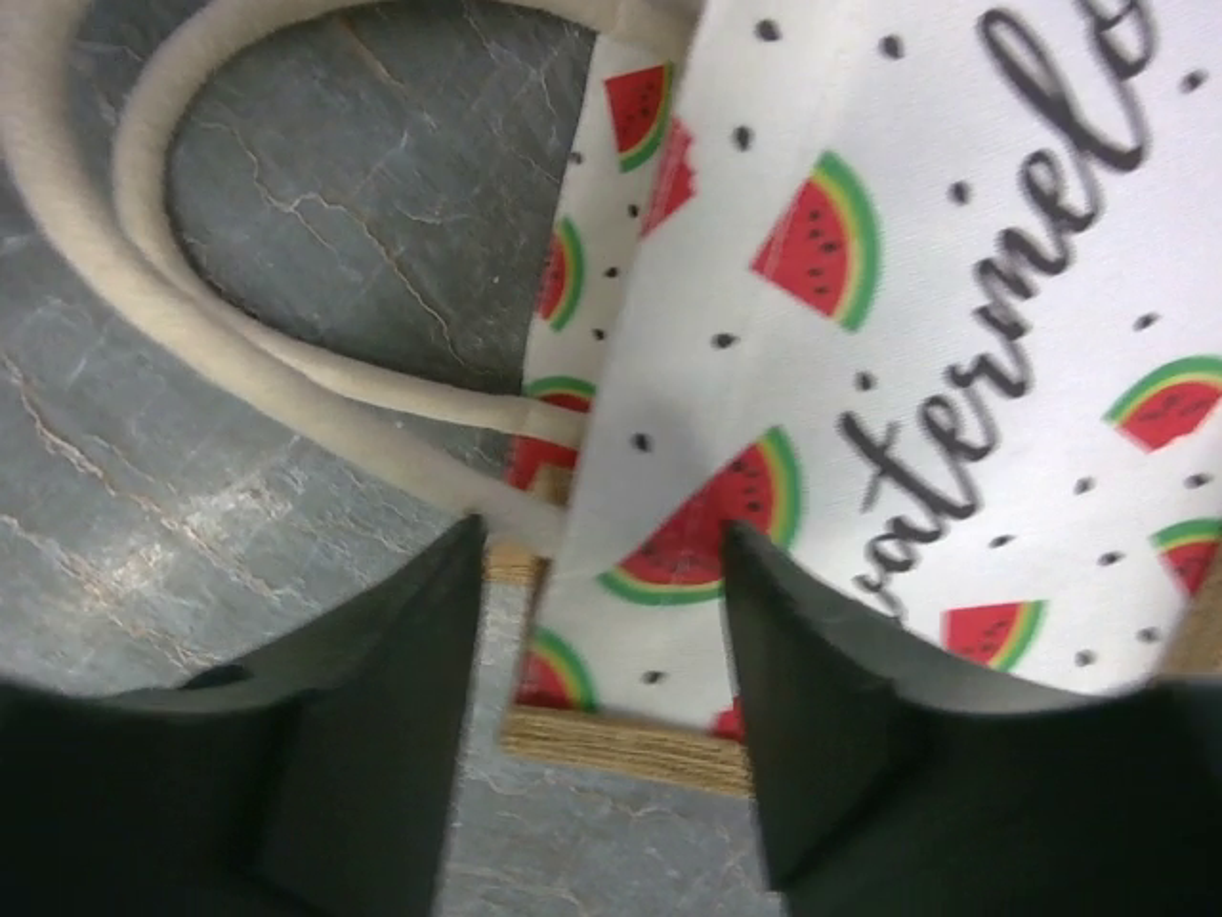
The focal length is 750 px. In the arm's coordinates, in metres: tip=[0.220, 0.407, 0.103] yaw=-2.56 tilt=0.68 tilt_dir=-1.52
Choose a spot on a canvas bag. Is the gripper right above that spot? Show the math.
Canvas bag: pixel (919, 335)
Where the gripper would land: (593, 536)
Gap right in the image ≈ 0.063 m
Gap up in the image ≈ 0.040 m
Image right, in the arm's axes = (cos(yaw), sin(yaw)) = (cos(-2.56), sin(-2.56)) = (-0.836, -0.549)
Image up, in the arm's axes = (-sin(yaw), cos(yaw)) = (0.549, -0.836)
Move = gap right * image right + gap up * image up = 0.063 * (-0.836, -0.549) + 0.040 * (0.549, -0.836) = (-0.031, -0.068) m
New position = tip + move = (0.220, 0.407) + (-0.031, -0.068) = (0.189, 0.339) m
Length of the move = sqrt((-0.031)^2 + (-0.068)^2) = 0.075 m
Lined up (within 0.02 m)? 0.075 >= 0.02, so no
